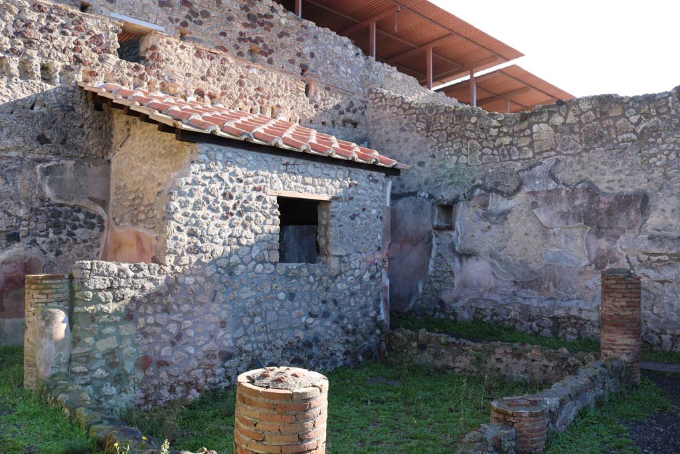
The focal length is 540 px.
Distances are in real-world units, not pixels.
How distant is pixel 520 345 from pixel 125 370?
4591 millimetres

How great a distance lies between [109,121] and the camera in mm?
7094

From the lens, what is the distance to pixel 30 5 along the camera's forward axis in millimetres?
6609

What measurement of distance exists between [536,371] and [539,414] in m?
2.19

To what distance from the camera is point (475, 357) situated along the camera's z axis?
6957 millimetres

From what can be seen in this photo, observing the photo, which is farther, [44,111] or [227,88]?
[227,88]

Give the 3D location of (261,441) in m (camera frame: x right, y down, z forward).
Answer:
(-0.43, 1.19, 3.02)

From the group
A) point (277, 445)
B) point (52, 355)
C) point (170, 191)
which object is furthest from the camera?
point (170, 191)

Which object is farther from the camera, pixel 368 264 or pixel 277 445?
pixel 368 264

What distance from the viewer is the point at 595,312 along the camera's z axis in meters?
8.10

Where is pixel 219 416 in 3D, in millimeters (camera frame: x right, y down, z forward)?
(-1183, 1857, 5320)

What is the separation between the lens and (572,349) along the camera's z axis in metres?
7.62

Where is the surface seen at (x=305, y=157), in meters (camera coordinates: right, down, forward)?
(-0.43, -0.86, 6.77)

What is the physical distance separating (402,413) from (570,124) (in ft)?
17.9

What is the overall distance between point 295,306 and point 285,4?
811 cm

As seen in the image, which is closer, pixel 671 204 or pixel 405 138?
pixel 671 204

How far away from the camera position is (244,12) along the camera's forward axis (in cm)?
888

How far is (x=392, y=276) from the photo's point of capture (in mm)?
9820

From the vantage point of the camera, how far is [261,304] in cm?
633

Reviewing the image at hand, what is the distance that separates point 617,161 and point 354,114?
4.66 m

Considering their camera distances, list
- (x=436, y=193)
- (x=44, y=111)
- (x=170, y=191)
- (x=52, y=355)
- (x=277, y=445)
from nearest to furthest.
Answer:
(x=277, y=445)
(x=52, y=355)
(x=170, y=191)
(x=44, y=111)
(x=436, y=193)

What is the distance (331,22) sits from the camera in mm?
12711

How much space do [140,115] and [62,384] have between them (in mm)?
2966
